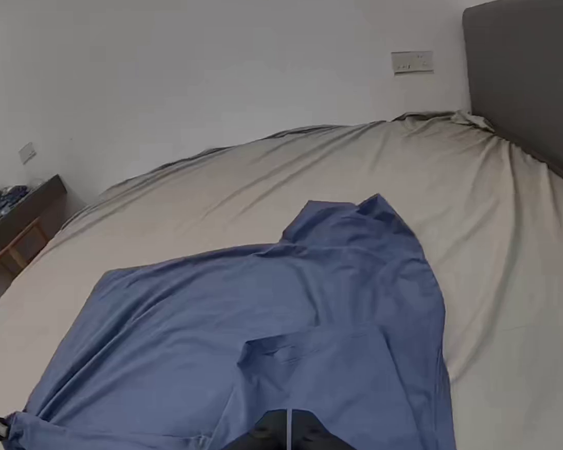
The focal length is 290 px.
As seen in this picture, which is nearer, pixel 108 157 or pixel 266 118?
pixel 266 118

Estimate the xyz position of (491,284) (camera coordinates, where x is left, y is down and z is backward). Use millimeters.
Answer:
(-286, 65, -327)

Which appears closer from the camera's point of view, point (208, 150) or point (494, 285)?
point (494, 285)

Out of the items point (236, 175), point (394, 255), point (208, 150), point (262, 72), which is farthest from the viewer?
point (208, 150)

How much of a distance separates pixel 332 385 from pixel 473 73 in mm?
1314

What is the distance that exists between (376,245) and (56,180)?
191.7cm

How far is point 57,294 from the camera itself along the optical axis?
0.635m

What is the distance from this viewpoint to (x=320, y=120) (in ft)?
4.205

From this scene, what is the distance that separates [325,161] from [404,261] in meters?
0.529

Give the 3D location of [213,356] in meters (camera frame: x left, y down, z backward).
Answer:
(0.090, 0.165, -0.342)

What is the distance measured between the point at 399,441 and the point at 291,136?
121.7cm

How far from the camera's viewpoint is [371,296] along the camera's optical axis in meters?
0.360

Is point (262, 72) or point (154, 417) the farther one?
point (262, 72)

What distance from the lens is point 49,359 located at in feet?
1.377

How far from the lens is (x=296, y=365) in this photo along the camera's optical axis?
0.982ft

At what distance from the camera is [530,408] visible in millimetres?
178

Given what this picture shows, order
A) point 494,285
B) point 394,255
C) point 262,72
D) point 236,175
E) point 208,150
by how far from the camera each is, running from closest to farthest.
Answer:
point 494,285
point 394,255
point 236,175
point 262,72
point 208,150

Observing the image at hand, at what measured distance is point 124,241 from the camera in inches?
30.19

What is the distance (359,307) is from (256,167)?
71.0 centimetres

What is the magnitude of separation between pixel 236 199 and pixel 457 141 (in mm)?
722

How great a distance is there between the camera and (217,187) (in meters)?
0.894

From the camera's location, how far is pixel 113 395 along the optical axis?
31.3 cm

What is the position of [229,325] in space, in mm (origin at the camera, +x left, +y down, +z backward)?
(73, 138, -384)
